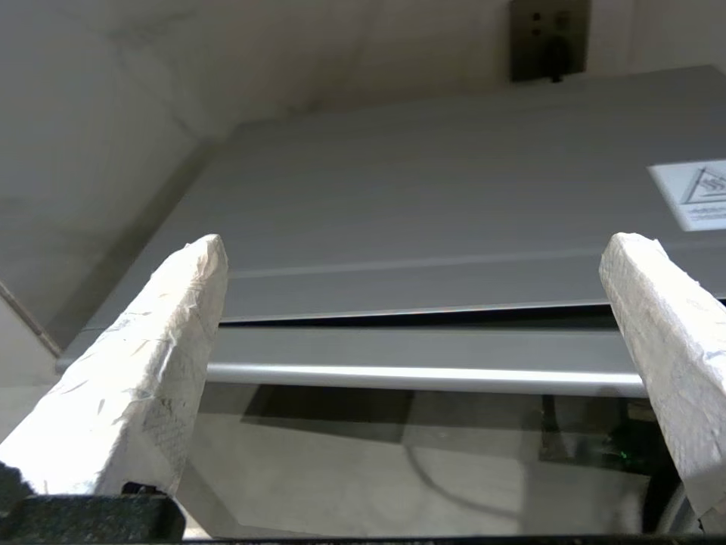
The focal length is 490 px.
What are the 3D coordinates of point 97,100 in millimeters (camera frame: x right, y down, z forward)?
(-233, -151, 440)

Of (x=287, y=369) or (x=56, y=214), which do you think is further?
(x=56, y=214)

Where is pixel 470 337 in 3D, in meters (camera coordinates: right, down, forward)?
(0.061, 0.036, 0.279)

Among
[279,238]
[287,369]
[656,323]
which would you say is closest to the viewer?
[656,323]

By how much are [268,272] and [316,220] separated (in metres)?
0.071

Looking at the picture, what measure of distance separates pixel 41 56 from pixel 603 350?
44.2cm

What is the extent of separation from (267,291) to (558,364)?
186 mm

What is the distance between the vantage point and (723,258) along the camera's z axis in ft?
0.930

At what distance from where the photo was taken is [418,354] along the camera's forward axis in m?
0.275

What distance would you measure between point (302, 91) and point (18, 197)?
1.320 feet

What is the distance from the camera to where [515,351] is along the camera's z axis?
0.264 m

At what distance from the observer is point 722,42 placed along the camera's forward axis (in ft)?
1.863

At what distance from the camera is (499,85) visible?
63.3cm

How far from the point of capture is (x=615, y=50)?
23.16 inches

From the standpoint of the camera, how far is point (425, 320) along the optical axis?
29.7 cm

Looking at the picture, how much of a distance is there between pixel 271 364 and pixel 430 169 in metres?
0.241

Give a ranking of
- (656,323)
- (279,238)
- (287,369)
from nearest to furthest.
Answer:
1. (656,323)
2. (287,369)
3. (279,238)

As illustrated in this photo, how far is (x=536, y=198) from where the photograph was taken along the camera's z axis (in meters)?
0.370

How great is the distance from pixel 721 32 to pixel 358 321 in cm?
57.4

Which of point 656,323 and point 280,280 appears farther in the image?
point 280,280

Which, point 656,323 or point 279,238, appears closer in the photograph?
point 656,323

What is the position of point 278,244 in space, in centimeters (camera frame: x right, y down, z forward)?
(-6.4, -2.2, 38.1)

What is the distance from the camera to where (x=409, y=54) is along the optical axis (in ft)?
2.052
